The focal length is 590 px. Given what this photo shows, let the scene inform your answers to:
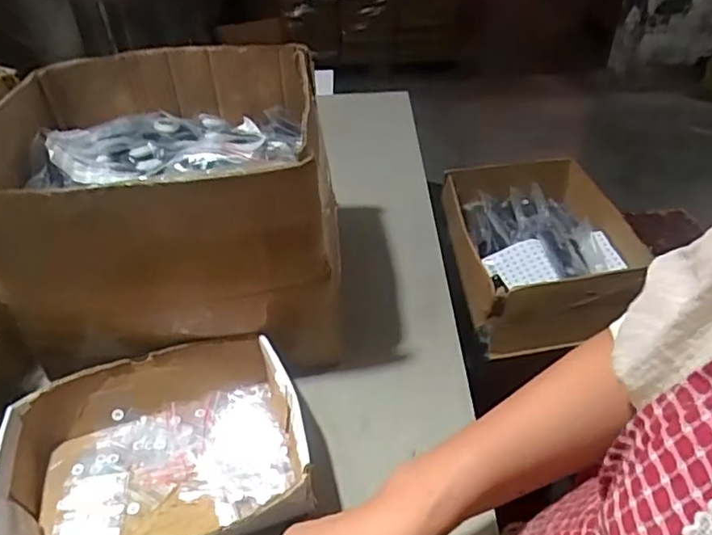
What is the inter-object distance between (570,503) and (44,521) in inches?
16.55

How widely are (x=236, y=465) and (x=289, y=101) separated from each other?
439 mm

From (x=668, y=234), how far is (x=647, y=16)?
1402mm

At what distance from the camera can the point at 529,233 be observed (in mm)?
993

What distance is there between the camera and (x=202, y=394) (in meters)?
0.591

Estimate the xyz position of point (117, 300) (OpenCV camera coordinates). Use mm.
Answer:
(-219, 30, 539)

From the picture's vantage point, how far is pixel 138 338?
584 mm

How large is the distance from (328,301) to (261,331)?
72 mm

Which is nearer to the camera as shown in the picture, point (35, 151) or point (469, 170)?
point (35, 151)

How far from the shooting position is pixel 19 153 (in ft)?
2.236

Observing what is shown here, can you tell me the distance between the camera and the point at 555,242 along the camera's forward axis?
954 millimetres

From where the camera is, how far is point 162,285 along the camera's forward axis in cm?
52.9

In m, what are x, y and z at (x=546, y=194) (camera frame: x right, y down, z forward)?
(0.340, -0.130, 1.076)

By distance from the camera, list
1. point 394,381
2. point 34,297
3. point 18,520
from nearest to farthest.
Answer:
point 18,520 → point 34,297 → point 394,381

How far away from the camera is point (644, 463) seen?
9.25 inches

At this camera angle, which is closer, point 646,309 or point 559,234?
point 646,309

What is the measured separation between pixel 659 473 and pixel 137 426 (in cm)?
47.5

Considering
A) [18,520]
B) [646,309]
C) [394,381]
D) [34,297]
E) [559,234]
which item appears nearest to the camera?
[646,309]

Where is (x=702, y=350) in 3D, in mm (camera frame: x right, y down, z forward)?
(168, 40, 293)

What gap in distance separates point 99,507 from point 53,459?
0.084m

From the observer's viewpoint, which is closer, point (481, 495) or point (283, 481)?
point (481, 495)

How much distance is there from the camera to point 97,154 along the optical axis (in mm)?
626

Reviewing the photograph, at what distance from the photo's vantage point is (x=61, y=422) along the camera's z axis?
1.798ft
